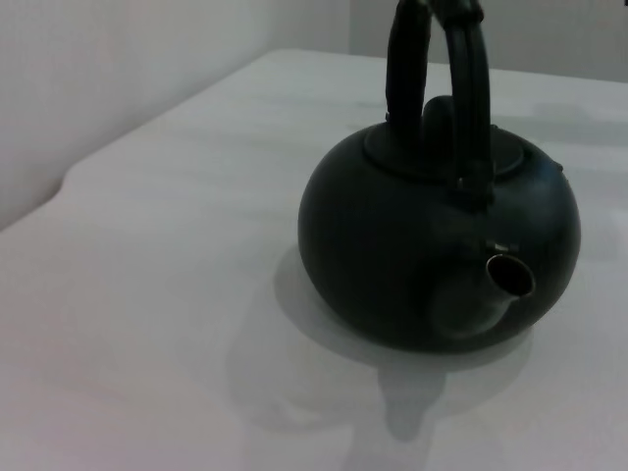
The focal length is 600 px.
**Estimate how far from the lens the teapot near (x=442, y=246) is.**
It's about 9.2 inches away.

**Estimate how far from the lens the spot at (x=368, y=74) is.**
It's about 26.3 inches away.

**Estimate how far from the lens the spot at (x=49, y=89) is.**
It's about 17.5 inches away.

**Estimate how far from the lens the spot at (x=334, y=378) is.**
It's about 10.9 inches away.

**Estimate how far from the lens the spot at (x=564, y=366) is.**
It's about 11.1 inches away.

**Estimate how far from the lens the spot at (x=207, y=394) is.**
It's about 10.6 inches away.

